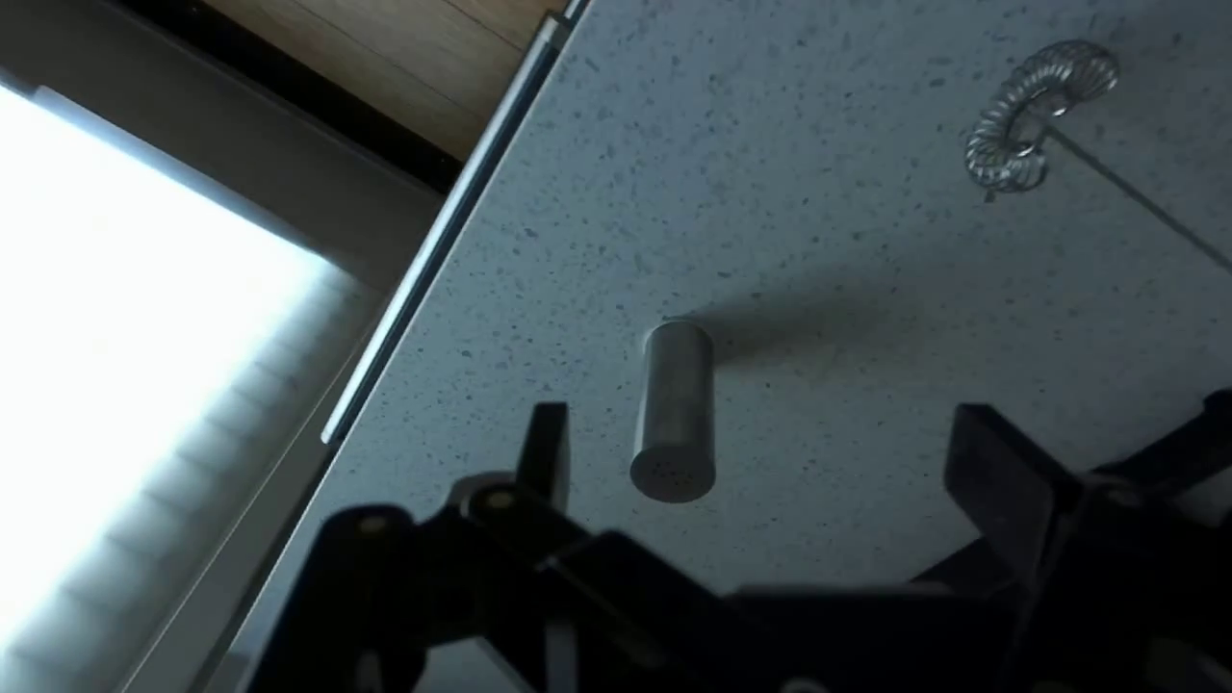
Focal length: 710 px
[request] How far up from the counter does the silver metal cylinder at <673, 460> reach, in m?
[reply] 0.08 metres.
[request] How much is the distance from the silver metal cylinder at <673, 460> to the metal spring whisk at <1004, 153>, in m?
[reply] 0.15 metres.
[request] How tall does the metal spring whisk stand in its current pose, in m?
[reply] 0.04 metres.
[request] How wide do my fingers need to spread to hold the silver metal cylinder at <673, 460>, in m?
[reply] 0.03 metres.
